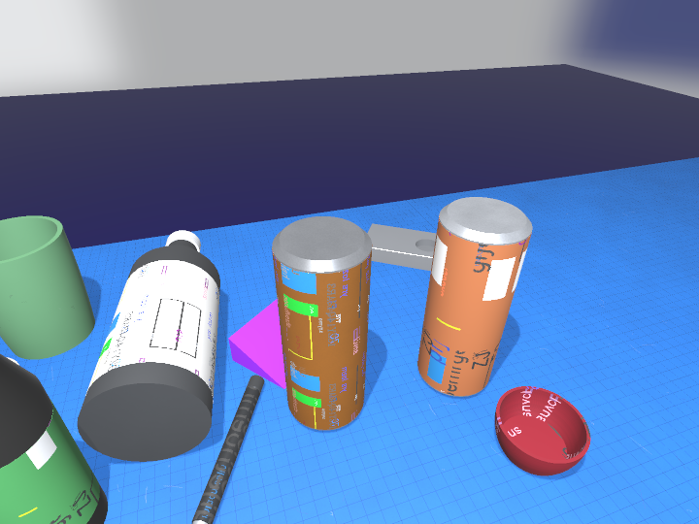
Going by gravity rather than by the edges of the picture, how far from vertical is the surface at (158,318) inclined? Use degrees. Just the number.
79

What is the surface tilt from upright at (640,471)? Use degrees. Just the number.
90

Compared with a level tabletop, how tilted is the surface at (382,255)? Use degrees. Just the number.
90

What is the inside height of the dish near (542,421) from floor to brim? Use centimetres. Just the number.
2.1

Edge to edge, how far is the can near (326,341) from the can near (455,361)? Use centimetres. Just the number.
4.5

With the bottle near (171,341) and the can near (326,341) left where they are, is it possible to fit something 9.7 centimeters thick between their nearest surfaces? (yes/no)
no

